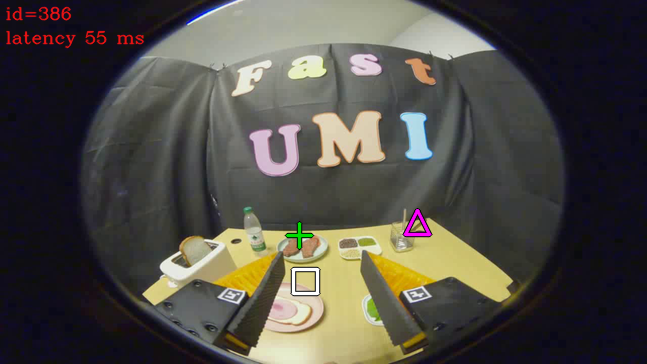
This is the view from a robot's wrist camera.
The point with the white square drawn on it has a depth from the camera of 44.3 cm.
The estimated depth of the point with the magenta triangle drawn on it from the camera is 78.8 cm.
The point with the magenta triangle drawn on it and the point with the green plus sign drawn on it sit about 61.9 cm from each other.
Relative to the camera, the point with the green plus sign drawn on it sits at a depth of 72.1 cm.
